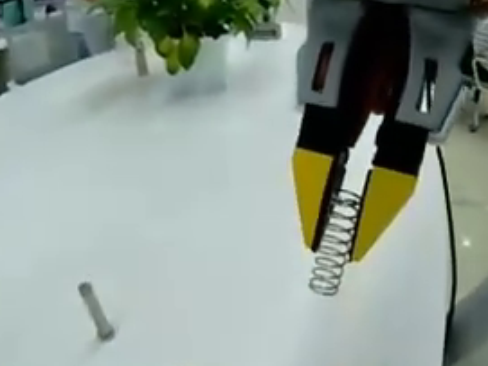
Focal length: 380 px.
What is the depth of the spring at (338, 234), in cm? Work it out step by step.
True size ≈ 5.2 cm
Edge pixels: (320, 295), (352, 193)
Size in the image = √((352 - 320)² + (295 - 193)²) = 107 px
Distance = focal length × true size / size in the image = 380 × 5.2 / 107 = 18.5 cm
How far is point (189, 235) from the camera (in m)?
0.396
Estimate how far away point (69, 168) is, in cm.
51.2
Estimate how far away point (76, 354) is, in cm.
26.2
